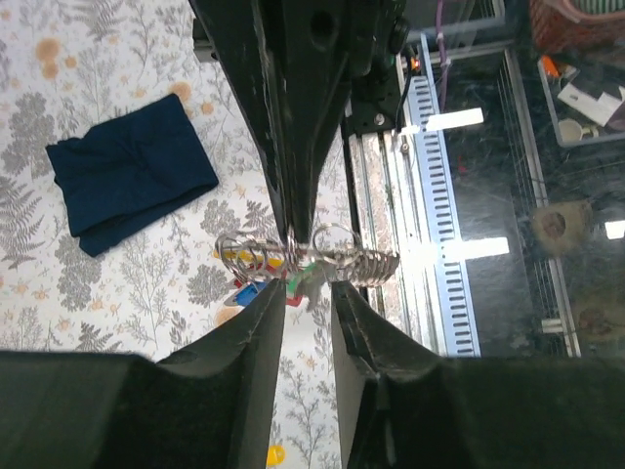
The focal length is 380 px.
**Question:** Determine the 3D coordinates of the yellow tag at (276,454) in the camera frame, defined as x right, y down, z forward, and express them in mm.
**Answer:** (-48, 275, 481)

